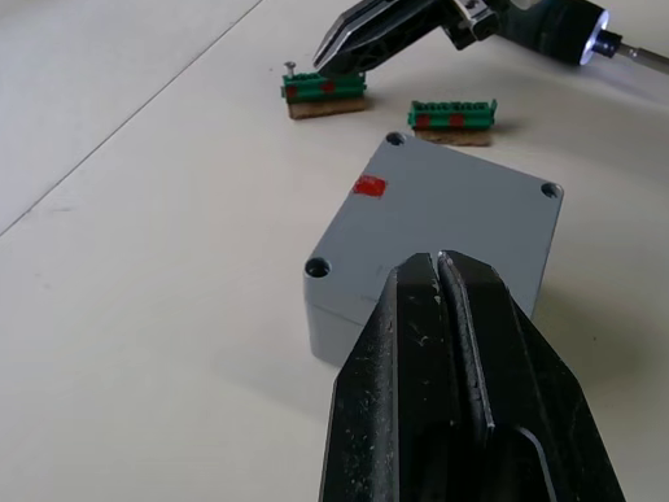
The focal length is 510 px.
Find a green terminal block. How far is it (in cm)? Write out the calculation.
Location: (427, 116)
Endpoints: (409, 115), (494, 115)
Size in the image = 494 - 409 = 85 px
True size ≈ 4.8 cm
Distance = focal length · true size / size in the image = 510 · 4.8 / 85 = 28.8 cm
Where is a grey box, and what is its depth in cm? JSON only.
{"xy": [424, 196], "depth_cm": 18.6}
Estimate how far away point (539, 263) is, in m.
0.170
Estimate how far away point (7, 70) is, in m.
0.289
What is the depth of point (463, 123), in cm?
28.4
